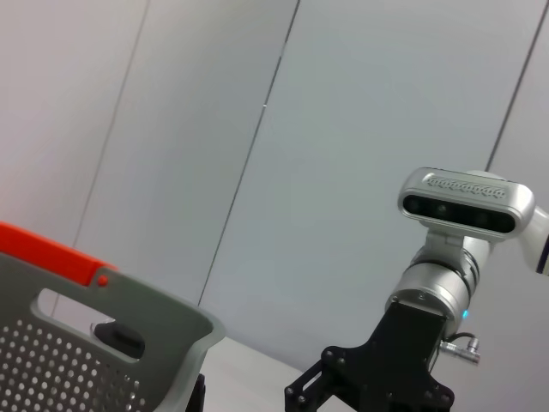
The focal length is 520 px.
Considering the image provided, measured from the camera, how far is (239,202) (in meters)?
0.94

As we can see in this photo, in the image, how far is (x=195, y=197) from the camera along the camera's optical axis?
828 mm

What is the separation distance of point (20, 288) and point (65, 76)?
0.672ft

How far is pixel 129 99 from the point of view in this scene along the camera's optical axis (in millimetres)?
607

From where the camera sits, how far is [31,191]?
514 millimetres

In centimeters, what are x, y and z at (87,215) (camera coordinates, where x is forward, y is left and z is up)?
(60.2, 20.8, -0.7)

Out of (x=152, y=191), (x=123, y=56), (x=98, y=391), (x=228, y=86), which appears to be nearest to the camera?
(x=98, y=391)

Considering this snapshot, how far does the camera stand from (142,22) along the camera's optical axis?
0.59 metres

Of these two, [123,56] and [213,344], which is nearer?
[213,344]

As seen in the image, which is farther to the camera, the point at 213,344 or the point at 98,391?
the point at 98,391

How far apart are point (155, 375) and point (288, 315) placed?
524 millimetres

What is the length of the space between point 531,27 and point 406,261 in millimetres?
411

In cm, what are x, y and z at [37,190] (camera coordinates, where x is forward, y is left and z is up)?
(52.0, 22.8, 1.9)

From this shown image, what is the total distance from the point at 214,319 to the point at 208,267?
57.5 cm

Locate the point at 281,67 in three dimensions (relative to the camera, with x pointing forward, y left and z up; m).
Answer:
(0.922, -0.023, 0.250)

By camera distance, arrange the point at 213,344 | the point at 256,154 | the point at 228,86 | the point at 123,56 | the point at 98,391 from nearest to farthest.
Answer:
the point at 213,344 → the point at 98,391 → the point at 123,56 → the point at 228,86 → the point at 256,154

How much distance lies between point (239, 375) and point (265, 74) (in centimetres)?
50.3

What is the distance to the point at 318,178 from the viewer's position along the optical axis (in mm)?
904

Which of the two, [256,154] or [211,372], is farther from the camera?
[256,154]

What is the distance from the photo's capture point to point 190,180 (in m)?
0.80

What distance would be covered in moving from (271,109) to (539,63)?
430 mm

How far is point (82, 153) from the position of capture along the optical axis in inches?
22.17

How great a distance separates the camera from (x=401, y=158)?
0.87 meters
